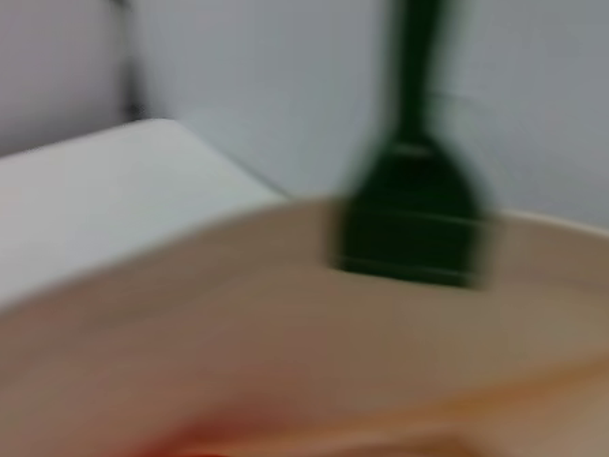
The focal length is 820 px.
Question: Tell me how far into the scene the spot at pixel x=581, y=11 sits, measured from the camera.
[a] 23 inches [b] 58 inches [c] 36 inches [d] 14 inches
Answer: [d]

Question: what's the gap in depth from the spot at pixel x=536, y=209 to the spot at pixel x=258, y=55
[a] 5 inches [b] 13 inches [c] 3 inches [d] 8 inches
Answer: [d]

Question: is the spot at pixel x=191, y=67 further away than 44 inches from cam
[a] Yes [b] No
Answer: [b]

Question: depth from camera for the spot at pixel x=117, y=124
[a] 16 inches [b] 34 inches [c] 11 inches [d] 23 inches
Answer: [b]

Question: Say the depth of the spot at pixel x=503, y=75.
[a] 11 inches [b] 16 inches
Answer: [b]

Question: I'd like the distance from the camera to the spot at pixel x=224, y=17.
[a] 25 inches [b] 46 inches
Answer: [a]

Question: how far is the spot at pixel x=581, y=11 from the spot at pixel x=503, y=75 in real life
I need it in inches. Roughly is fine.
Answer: 2 inches

